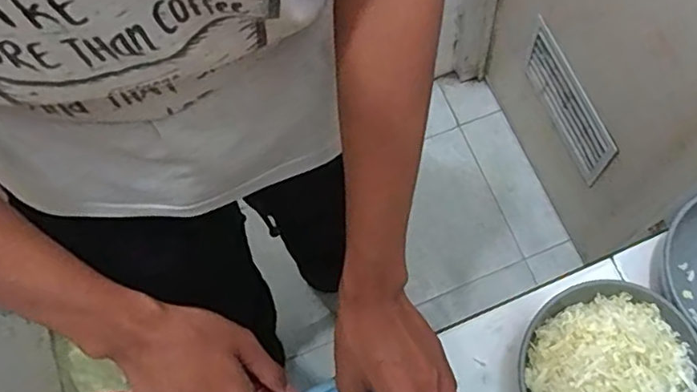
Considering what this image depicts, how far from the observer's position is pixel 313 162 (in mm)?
544

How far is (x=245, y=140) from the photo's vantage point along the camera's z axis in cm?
49.7

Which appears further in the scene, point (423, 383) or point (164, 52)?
point (423, 383)

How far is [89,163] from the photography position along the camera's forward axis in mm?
491

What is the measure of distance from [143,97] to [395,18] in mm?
177

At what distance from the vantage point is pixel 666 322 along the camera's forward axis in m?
0.48

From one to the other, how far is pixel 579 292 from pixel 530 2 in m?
0.80

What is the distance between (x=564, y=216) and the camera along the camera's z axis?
1393 mm

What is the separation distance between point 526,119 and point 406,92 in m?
1.11

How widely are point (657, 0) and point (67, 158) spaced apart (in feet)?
2.48

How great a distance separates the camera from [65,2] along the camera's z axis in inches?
11.94

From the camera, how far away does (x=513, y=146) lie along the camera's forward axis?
1.51m

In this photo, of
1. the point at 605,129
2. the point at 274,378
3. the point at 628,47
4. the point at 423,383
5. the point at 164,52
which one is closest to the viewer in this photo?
the point at 164,52

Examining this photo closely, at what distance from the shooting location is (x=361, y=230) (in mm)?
439

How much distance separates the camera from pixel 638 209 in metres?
0.99

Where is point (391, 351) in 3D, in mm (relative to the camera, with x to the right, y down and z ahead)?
(34, 119, 448)

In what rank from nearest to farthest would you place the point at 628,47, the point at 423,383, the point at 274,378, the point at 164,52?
1. the point at 164,52
2. the point at 423,383
3. the point at 274,378
4. the point at 628,47

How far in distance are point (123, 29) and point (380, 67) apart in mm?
140

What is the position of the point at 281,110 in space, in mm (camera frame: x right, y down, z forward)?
(-50, -68, 497)

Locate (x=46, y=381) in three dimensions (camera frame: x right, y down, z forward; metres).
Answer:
(-0.586, 0.372, 1.276)

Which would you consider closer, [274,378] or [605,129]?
[274,378]

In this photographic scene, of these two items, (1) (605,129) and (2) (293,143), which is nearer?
(2) (293,143)

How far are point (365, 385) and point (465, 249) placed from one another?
1014 millimetres
